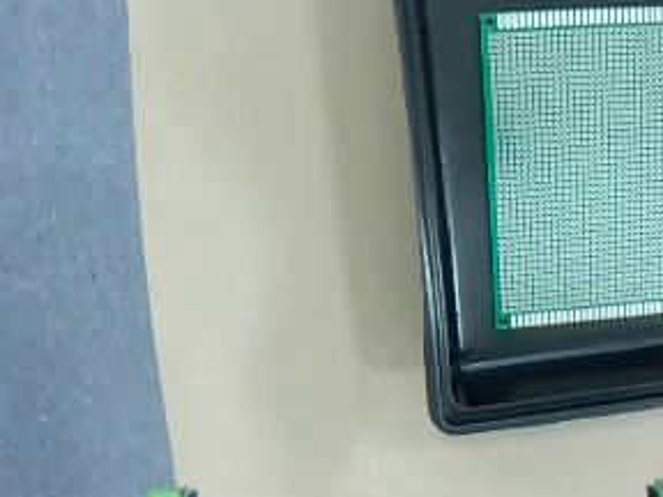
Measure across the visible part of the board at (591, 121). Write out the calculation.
True span: about 11.9 cm
Edge pixels: (588, 7), (598, 320)
Apparent span = sqrt((598 - 588)^2 + (320 - 7)^2) = 313 px
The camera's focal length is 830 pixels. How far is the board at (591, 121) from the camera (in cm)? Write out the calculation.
Distance from the camera = focal length * true span / apparent span = 830 * 11.9 / 313 = 31.6 cm
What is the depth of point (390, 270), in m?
0.310
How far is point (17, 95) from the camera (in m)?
1.124
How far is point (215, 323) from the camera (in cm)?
31.3
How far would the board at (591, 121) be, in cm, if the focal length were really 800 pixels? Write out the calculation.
Distance from the camera = focal length * true span / apparent span = 800 * 11.9 / 313 = 30.4 cm
